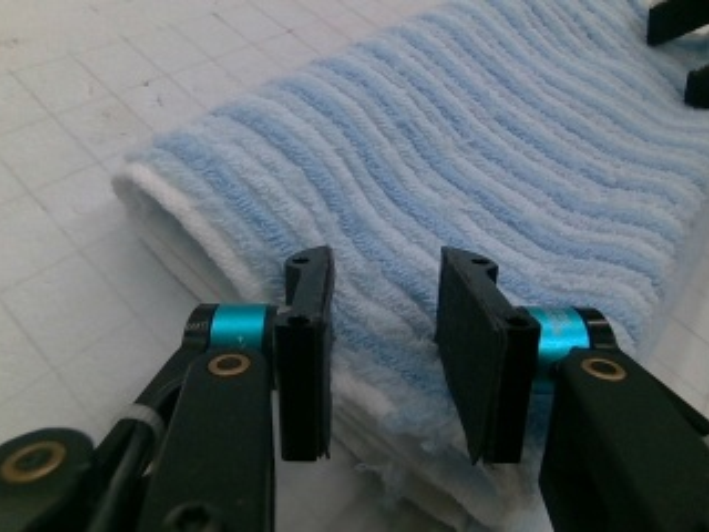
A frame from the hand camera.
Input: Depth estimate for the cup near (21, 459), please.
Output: no cup visible
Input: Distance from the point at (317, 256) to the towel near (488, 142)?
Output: 10.7 cm
